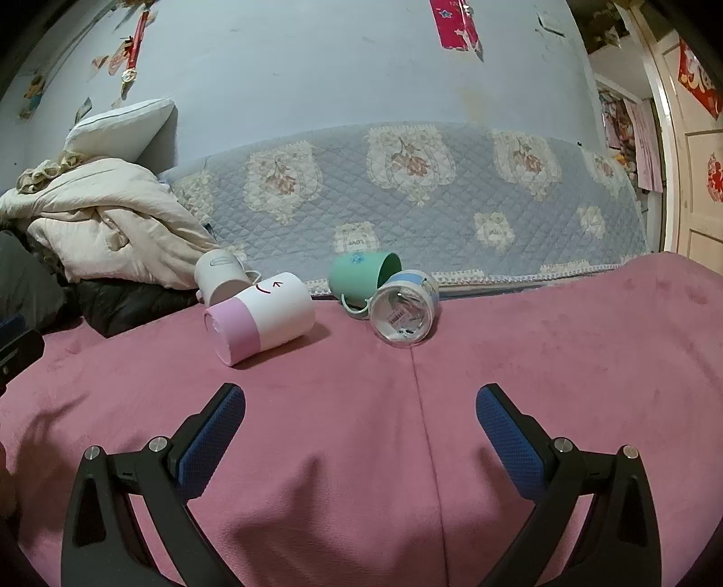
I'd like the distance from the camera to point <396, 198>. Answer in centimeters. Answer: 54.8 centimeters or so.
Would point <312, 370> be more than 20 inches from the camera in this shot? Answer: No.
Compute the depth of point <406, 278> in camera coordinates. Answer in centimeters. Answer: It's about 35.6 centimeters away.
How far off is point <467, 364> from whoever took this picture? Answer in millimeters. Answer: Depth: 260 millimeters.
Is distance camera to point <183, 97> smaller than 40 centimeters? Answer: No.
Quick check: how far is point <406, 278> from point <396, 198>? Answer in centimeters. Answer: Around 26.9 centimeters, point to point.
